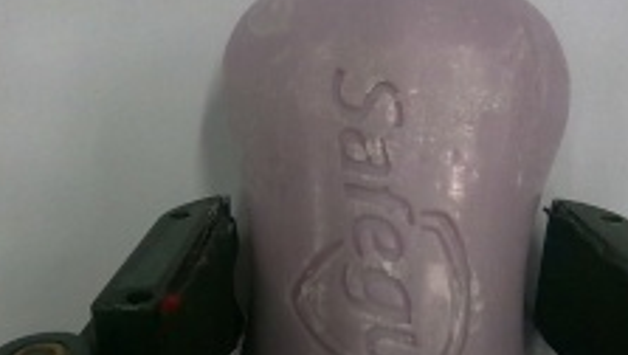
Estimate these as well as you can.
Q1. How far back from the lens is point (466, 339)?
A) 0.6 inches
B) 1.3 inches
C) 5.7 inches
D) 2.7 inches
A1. D)

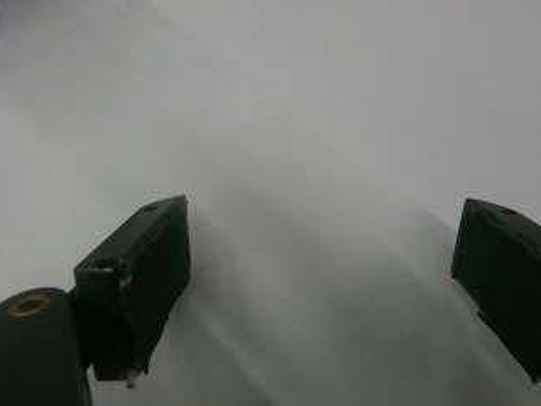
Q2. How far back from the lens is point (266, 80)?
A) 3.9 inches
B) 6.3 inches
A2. B)

